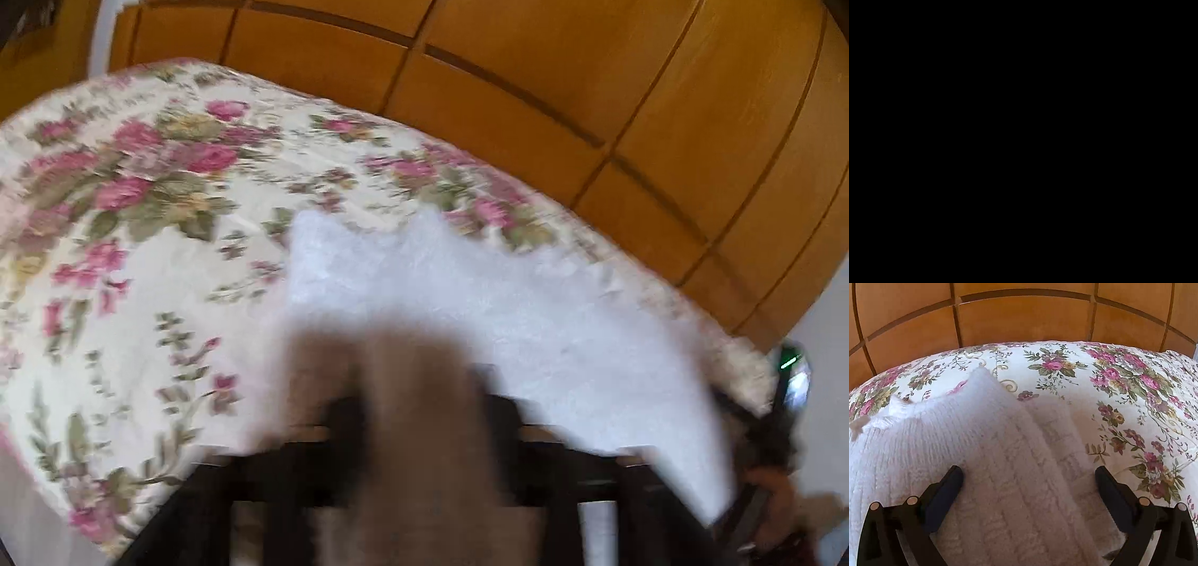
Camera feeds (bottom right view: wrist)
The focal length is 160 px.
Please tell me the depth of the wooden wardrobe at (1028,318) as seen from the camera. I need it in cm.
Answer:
around 35.8cm
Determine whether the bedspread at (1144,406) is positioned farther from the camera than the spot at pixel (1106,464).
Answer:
yes
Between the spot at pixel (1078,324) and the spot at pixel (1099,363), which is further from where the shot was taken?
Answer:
the spot at pixel (1078,324)
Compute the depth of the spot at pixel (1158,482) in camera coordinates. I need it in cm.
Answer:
around 10.1cm
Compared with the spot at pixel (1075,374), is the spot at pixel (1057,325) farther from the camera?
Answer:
yes
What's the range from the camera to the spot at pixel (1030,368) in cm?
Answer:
around 23.4cm
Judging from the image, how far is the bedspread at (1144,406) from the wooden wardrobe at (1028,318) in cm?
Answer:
around 35.3cm
